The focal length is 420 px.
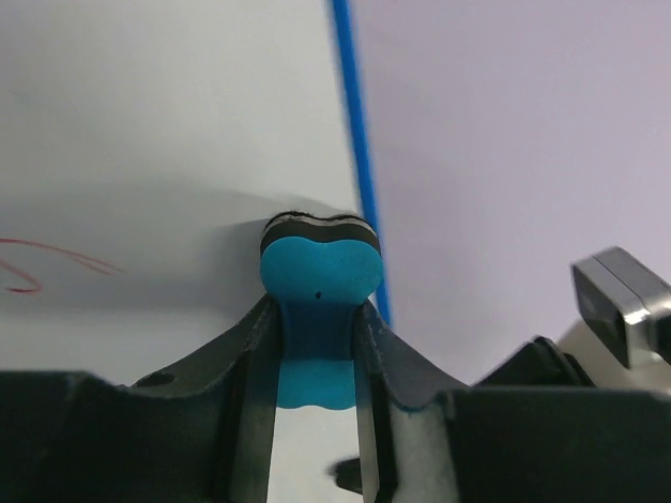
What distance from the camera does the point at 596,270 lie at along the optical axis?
0.193 meters

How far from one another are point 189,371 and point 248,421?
0.016 m

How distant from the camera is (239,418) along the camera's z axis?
76 millimetres

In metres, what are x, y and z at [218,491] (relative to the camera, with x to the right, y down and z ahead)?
(-0.020, 0.042, 0.072)

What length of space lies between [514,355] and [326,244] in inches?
6.00

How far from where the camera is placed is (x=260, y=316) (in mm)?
118

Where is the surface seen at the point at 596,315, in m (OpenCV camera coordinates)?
(0.124, 0.030, 0.196)

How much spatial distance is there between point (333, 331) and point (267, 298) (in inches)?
0.94

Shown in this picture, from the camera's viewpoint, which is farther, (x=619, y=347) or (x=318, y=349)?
(x=619, y=347)

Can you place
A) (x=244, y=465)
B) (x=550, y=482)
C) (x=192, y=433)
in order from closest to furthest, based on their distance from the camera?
(x=550, y=482)
(x=192, y=433)
(x=244, y=465)

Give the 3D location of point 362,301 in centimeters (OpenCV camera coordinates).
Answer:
(0.8, 1.5, 13.0)

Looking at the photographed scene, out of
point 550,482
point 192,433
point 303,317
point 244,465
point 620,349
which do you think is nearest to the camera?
point 550,482

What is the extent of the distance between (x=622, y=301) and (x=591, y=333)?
0.040 metres

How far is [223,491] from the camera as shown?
0.074 metres

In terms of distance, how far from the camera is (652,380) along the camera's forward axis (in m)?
0.184

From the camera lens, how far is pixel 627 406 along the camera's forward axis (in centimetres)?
3.3

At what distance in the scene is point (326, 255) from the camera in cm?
12.3

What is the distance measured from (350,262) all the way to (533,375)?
140 mm

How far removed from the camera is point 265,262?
12.4 cm

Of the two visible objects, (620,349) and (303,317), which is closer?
(303,317)

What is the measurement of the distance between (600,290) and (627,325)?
0.72 inches

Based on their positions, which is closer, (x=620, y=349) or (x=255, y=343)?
(x=255, y=343)

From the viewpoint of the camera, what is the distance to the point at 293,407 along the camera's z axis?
150 mm
